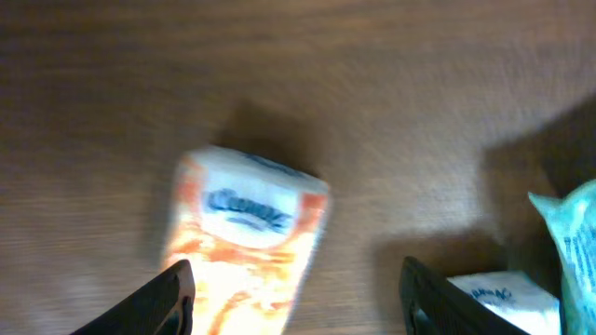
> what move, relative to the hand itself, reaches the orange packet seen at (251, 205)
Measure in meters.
0.016 m left, 0.014 m up and 0.019 m forward
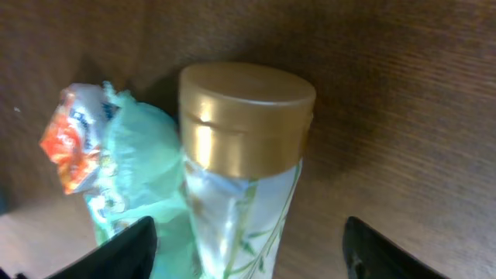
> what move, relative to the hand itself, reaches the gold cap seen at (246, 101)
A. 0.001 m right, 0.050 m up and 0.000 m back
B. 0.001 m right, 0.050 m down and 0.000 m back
A. 0.001 m right, 0.050 m up and 0.000 m back
